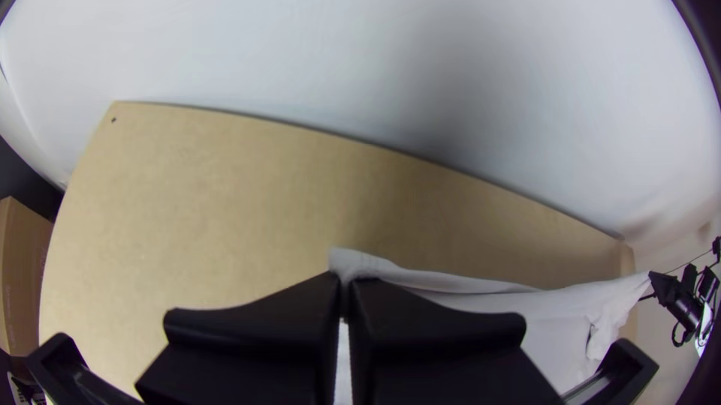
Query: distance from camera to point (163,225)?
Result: 0.171 m from the camera.
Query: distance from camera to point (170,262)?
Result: 0.163 m from the camera.
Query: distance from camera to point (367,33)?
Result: 0.155 m from the camera.
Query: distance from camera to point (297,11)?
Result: 0.139 m from the camera.
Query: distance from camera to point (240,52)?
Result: 0.171 m from the camera.
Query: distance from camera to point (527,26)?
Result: 0.117 m from the camera.
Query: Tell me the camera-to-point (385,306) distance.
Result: It's about 0.060 m away.
